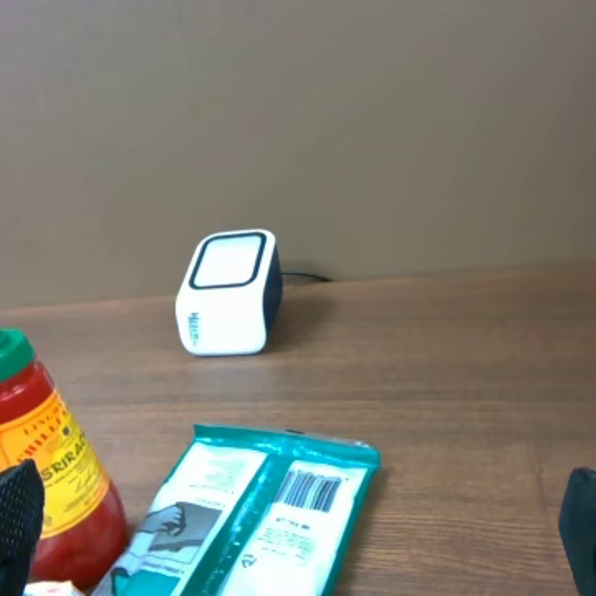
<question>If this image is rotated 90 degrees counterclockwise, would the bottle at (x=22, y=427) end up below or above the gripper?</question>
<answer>below</answer>
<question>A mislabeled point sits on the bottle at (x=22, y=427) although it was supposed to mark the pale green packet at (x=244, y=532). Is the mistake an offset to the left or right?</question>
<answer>left</answer>
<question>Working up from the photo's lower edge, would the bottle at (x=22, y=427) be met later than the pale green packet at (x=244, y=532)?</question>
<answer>yes</answer>
